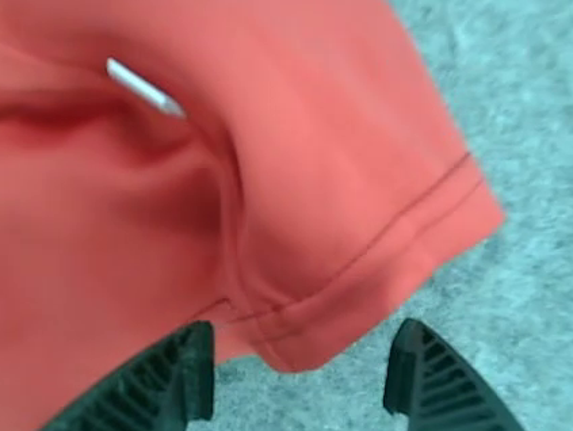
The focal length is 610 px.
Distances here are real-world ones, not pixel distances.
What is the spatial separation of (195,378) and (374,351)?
78 mm

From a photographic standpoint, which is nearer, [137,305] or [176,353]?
[176,353]

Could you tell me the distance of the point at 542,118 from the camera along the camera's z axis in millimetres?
183

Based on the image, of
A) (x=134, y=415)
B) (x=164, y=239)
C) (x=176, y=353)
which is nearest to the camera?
(x=134, y=415)

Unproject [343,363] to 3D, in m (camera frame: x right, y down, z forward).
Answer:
(0.017, 0.044, 0.180)

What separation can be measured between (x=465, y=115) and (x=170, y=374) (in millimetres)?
123

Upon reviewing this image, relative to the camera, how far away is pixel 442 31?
191 millimetres

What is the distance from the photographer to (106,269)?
176 mm

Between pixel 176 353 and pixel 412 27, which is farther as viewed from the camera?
pixel 412 27

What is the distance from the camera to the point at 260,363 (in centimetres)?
18.3

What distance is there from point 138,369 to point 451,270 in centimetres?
10.4

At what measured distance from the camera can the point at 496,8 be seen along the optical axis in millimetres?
189

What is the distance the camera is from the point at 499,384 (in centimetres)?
17.3

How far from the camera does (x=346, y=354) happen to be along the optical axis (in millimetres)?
180

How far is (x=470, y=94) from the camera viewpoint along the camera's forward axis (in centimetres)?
18.7

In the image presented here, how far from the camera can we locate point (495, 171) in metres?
0.18

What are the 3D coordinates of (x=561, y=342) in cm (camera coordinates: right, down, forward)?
(7.8, 3.6, 17.3)

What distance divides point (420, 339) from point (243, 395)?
0.08 meters

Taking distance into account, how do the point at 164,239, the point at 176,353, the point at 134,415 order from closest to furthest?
the point at 134,415
the point at 176,353
the point at 164,239

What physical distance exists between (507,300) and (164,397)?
113mm

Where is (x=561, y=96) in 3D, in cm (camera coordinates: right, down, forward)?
(8.2, -3.5, 18.3)

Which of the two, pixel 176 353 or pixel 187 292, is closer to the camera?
pixel 176 353

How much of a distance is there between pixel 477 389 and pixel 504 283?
80 millimetres
